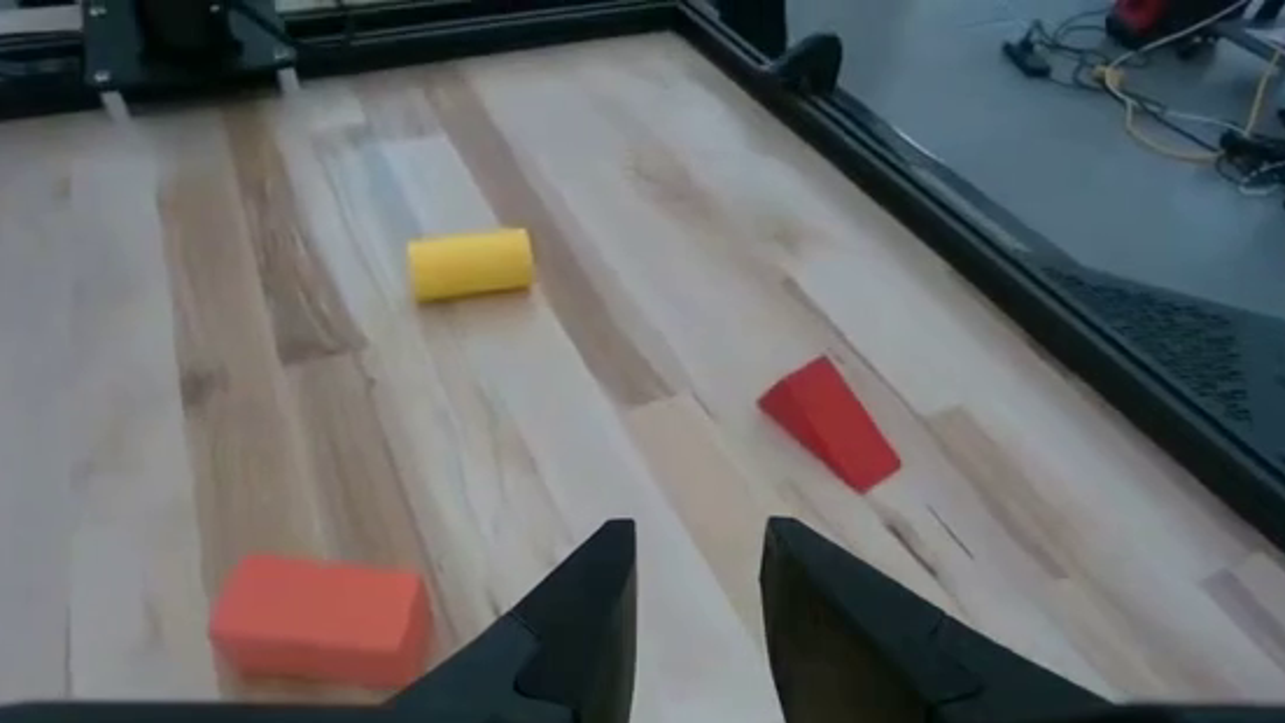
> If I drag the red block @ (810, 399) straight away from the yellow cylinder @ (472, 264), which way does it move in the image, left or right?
right
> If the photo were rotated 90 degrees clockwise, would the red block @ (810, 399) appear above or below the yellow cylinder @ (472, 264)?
below
